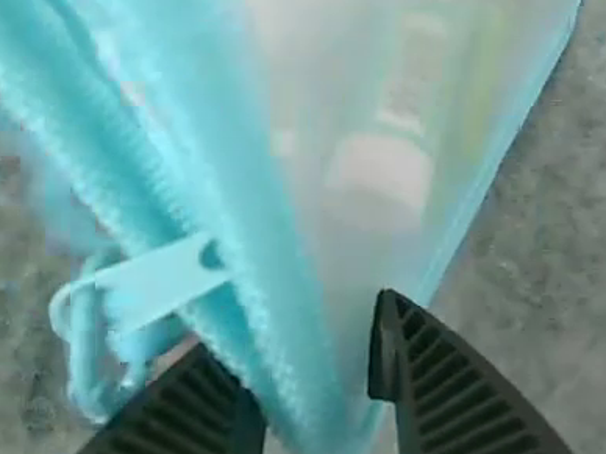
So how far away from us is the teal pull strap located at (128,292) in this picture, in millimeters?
The teal pull strap located at (128,292) sits about 97 mm away.
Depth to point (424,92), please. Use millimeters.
It's about 193 mm away.
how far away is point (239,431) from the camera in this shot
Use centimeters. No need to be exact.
Approximately 10 cm.
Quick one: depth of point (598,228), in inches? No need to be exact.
I'd say 9 in.
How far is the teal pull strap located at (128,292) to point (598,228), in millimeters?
Just about 182 mm.
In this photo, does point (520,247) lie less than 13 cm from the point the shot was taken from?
no
